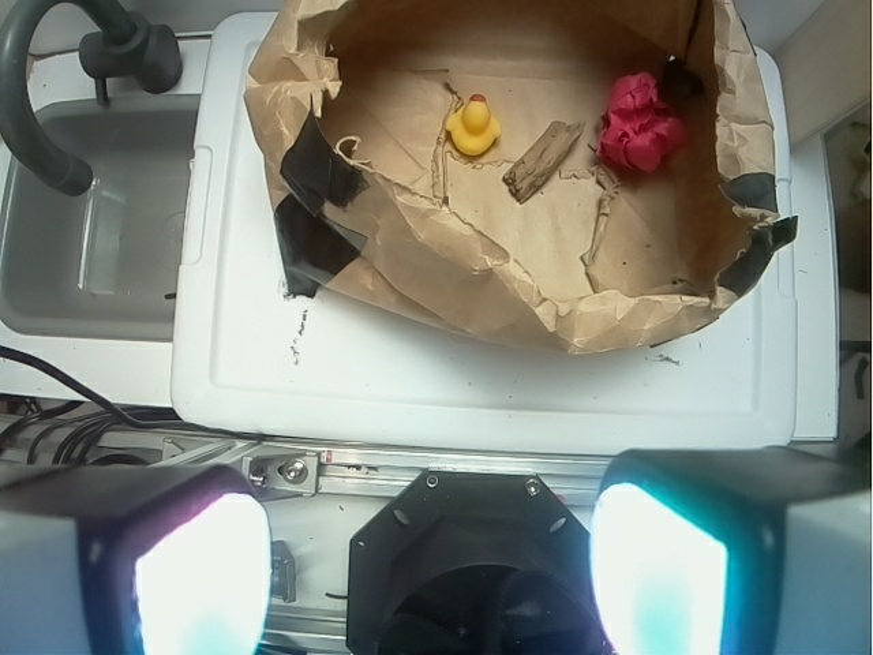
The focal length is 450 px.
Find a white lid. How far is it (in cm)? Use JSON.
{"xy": [478, 384], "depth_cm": 28.6}
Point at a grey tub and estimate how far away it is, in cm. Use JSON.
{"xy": [96, 232], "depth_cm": 35.2}
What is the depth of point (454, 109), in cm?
29.8
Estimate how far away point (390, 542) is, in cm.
24.7
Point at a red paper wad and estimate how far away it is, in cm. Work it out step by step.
Pixel: (641, 123)
Edge pixels: (634, 170), (656, 80)
Size in pixels = √((656 − 634)² + (170 − 80)²) = 93 px
Physical size ≈ 5.2 cm
Depth = focal length × physical size / size in pixels = 450 × 5.2 / 93 = 25.2 cm
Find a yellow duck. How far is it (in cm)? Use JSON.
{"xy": [474, 126], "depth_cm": 27.9}
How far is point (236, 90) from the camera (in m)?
0.31
